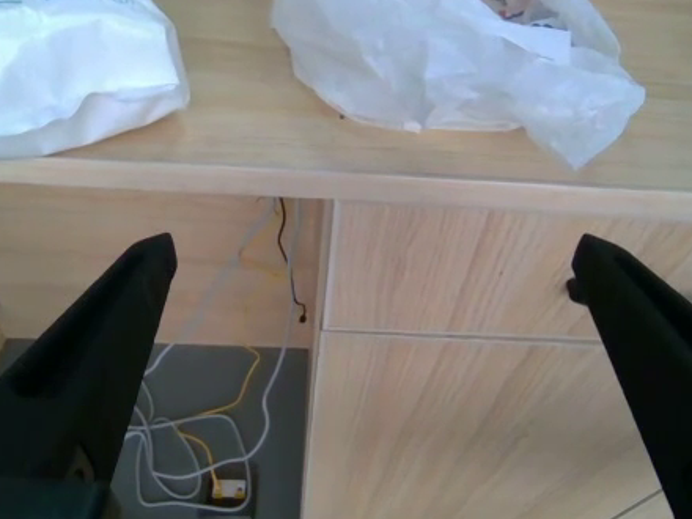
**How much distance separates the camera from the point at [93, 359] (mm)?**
About 85 mm

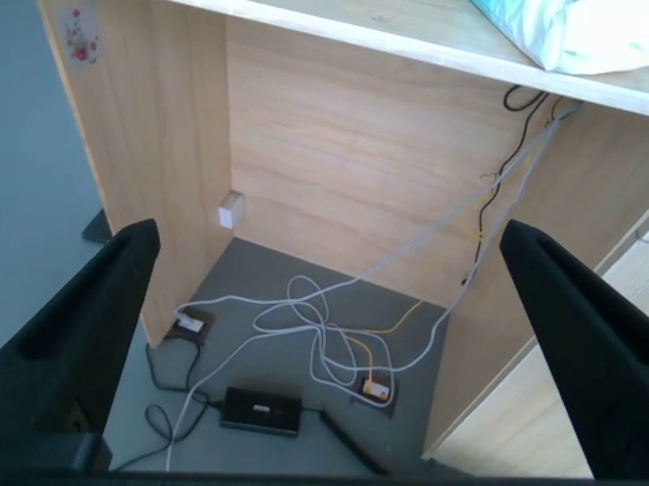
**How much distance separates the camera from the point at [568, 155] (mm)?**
About 826 mm

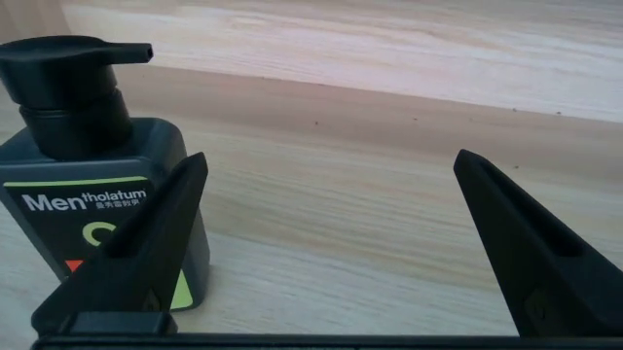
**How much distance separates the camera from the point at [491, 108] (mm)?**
About 389 mm

